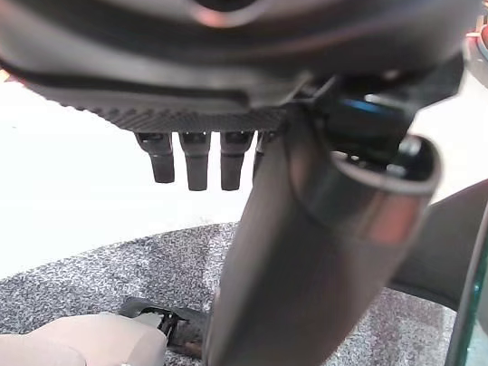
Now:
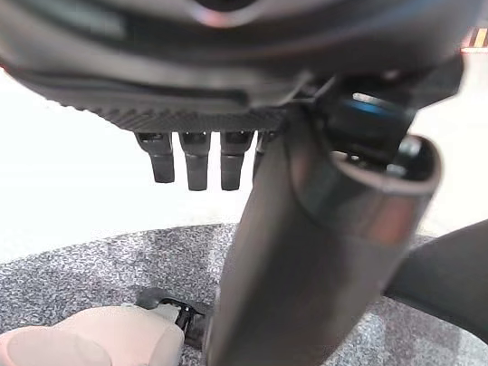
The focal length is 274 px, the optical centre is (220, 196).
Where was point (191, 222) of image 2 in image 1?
[168, 228]
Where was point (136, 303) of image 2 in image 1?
[117, 313]
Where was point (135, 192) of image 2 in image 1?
[108, 203]
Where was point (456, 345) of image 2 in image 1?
[441, 322]
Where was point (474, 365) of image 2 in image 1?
hidden
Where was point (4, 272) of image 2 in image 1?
out of view
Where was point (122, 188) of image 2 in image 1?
[95, 201]
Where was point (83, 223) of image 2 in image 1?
[57, 240]
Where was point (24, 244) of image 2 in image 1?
out of view
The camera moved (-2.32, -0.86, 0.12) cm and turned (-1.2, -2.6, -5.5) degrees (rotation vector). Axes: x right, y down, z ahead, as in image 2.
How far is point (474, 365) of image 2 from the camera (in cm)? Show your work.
Same point in image 1: hidden, so can't triangulate
Depth: about 54.2 cm
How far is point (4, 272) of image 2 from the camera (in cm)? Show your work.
Same point in image 1: out of view, so can't triangulate
Depth: about 44.0 cm
